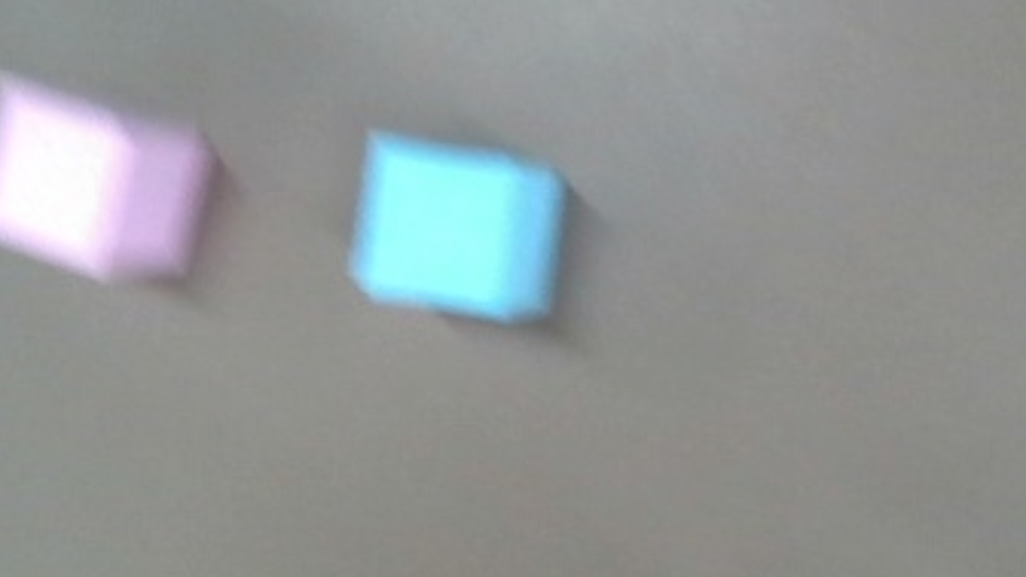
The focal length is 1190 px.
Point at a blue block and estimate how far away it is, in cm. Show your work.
Location: (459, 224)
Edge pixels: (445, 309), (471, 150)
Size in the image = √((471 − 445)² + (309 − 150)²) = 161 px
True size ≈ 6.3 cm
Depth = focal length × true size / size in the image = 1190 × 6.3 / 161 = 46.6 cm
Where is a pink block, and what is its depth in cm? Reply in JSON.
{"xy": [87, 187], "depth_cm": 49.3}
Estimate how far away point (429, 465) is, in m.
0.53
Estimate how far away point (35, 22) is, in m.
0.56
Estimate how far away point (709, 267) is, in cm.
50.9
